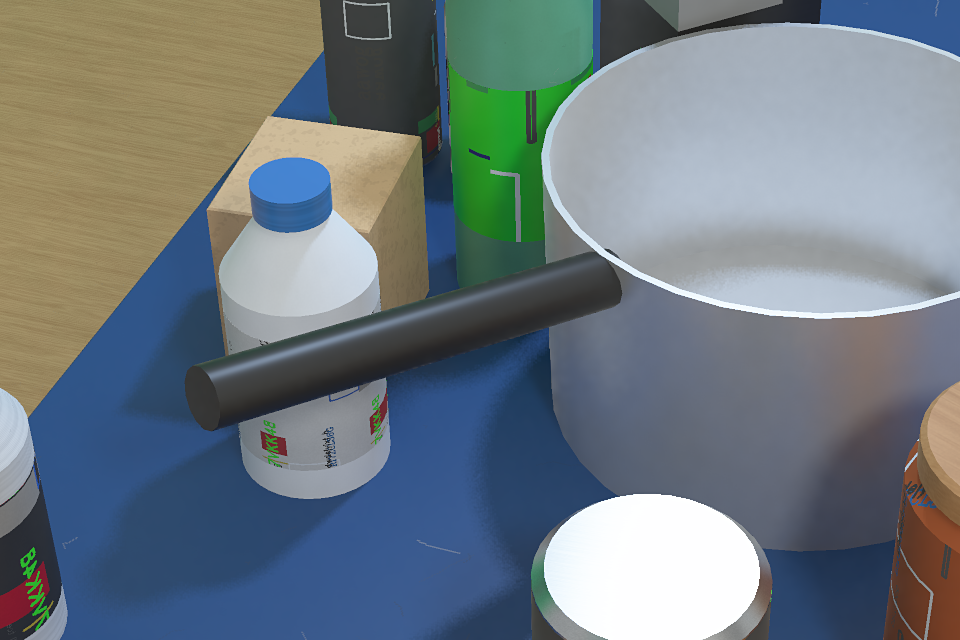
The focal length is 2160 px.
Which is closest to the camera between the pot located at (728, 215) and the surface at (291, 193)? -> The surface at (291, 193).
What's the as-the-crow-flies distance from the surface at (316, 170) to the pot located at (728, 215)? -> Approximately 23.3 cm.
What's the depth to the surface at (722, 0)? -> The depth is 89.9 cm.
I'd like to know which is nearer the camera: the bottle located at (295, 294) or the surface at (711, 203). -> The bottle located at (295, 294) is closer.
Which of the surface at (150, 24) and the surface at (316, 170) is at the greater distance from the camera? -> The surface at (150, 24) is farther.
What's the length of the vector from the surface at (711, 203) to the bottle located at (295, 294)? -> The distance is about 23.5 cm.
